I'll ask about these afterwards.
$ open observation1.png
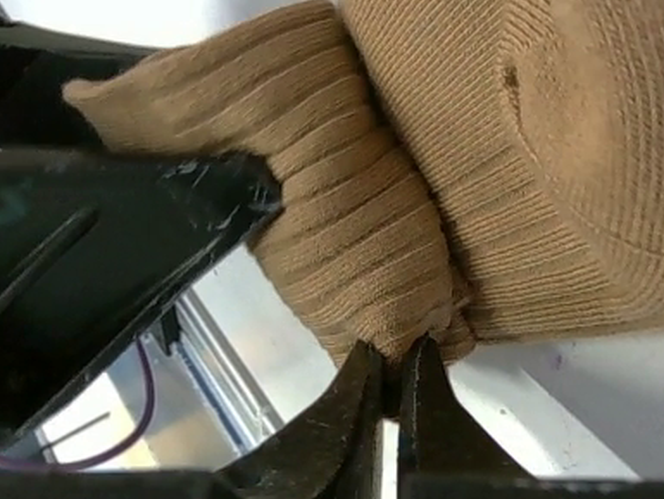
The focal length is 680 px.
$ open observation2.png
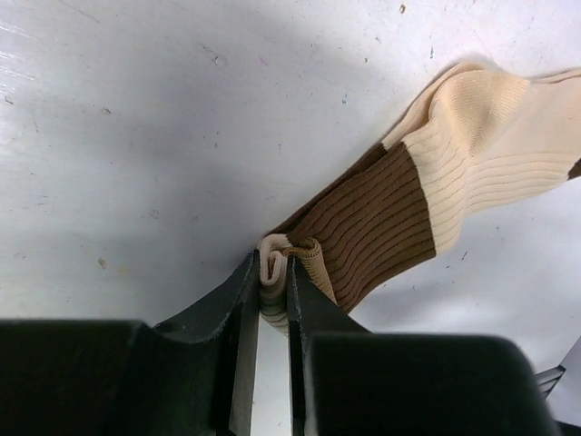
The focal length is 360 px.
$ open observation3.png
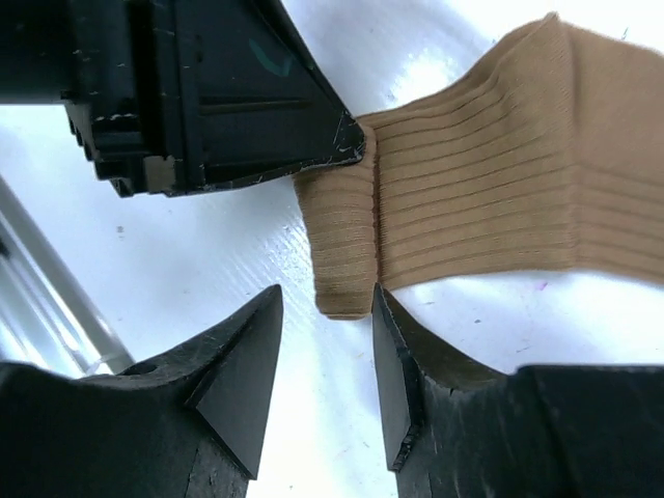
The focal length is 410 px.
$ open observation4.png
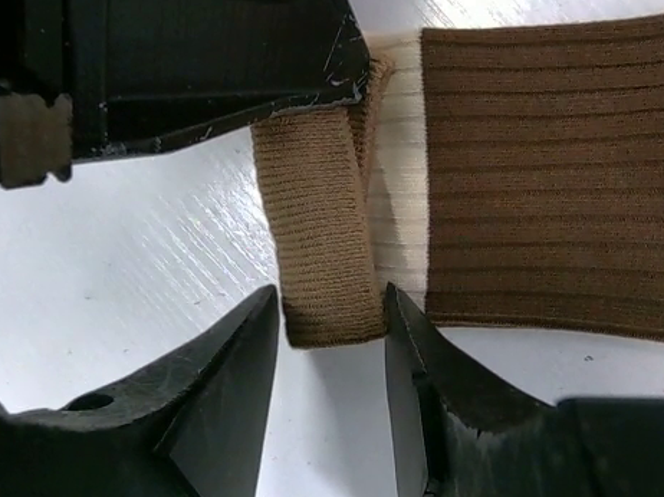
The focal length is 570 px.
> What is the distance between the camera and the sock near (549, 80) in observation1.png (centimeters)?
8.9 cm
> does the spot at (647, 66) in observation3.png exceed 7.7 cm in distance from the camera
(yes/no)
yes
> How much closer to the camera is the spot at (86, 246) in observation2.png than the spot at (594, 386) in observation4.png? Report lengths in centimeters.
2.8 cm
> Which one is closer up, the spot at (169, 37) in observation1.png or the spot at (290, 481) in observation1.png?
the spot at (290, 481) in observation1.png
